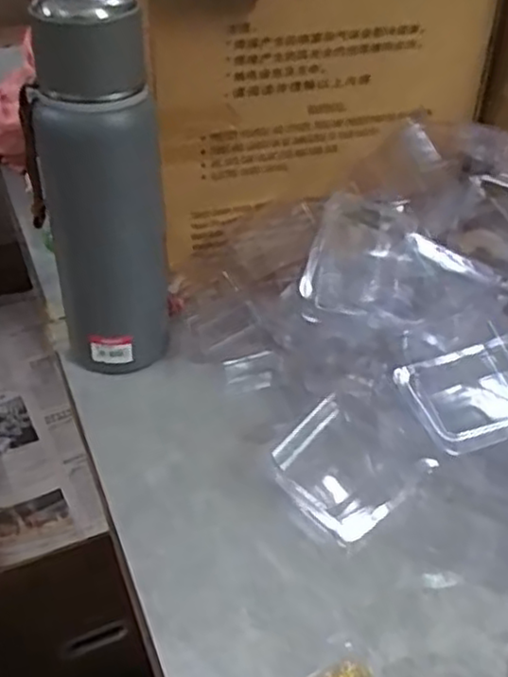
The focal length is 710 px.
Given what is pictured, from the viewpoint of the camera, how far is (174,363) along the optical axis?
1.950ft

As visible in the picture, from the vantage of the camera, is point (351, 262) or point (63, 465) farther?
point (63, 465)

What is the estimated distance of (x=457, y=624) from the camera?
42.0cm

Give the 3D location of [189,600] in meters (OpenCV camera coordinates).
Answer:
(-0.039, 0.158, 0.424)

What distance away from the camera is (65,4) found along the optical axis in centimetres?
43.3

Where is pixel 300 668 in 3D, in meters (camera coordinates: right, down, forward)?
(0.025, 0.181, 0.388)

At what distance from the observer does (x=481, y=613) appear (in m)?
0.43

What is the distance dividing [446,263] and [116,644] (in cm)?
77.1

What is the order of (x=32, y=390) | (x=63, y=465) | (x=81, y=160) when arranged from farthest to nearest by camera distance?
(x=32, y=390) > (x=63, y=465) > (x=81, y=160)

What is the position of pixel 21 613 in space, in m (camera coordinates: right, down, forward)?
(-0.304, 0.359, 0.909)

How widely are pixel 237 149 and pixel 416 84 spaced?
154 mm

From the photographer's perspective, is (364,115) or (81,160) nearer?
(81,160)

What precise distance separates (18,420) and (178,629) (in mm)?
692

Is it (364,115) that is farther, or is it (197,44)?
(364,115)

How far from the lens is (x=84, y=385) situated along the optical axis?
57.3cm

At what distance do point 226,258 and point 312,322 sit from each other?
133mm

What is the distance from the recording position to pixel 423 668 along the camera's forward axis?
39.7cm

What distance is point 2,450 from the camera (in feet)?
3.25

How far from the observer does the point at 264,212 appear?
24.88 inches

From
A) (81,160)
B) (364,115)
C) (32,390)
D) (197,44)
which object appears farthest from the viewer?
(32,390)

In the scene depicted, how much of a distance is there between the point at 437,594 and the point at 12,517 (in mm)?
631

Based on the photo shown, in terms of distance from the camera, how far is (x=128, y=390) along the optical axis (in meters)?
0.58

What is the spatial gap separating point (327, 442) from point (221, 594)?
15.1cm
